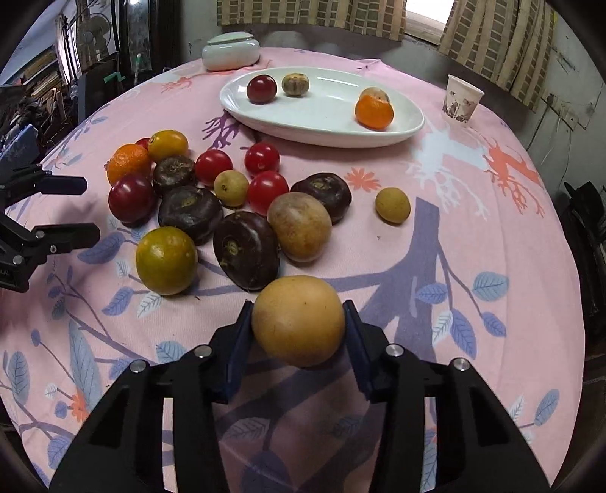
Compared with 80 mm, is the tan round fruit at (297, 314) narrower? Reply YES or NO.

YES

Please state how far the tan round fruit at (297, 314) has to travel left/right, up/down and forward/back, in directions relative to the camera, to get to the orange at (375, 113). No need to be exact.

82 mm to the right, 172 mm up and 118 mm forward

